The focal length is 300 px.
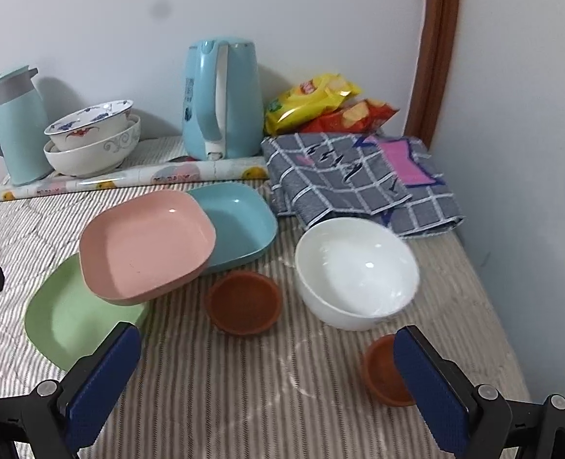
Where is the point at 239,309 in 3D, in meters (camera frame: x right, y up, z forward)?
(-0.042, -0.078, 0.285)

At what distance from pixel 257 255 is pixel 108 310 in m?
0.174

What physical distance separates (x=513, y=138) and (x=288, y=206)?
0.395 meters

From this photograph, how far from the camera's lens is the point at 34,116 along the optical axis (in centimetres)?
40.0

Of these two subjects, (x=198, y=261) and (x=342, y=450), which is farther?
(x=198, y=261)

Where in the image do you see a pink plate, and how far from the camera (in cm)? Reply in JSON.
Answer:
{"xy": [146, 244], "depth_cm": 30.4}

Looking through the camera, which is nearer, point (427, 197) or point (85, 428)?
point (85, 428)

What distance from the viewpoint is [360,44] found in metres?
0.514

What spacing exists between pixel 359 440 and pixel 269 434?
0.251 feet

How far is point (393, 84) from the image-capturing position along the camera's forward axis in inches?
22.76

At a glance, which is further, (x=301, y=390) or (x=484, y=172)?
(x=484, y=172)

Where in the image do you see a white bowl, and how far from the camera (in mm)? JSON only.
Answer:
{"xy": [355, 271], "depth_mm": 313}

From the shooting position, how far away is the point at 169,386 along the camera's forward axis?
0.225 m

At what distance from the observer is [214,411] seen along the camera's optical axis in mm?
213

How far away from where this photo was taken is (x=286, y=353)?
0.261 m

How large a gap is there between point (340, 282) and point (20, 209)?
0.555m

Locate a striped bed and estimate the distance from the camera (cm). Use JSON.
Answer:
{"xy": [260, 418], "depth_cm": 21.2}

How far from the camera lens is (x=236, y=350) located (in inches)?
10.25

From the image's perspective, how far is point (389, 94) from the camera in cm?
59.4

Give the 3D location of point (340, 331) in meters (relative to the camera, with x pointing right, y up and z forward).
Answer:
(0.058, -0.100, 0.280)
